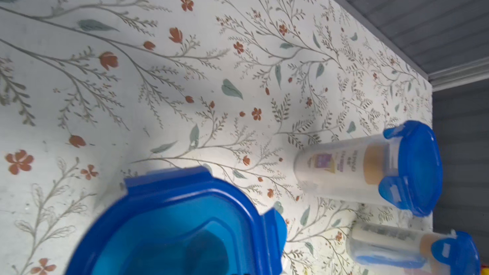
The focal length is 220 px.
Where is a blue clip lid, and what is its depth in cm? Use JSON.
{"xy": [412, 190], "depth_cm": 20.5}
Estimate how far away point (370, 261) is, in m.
0.36
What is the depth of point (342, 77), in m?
0.40
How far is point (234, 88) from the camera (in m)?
0.28
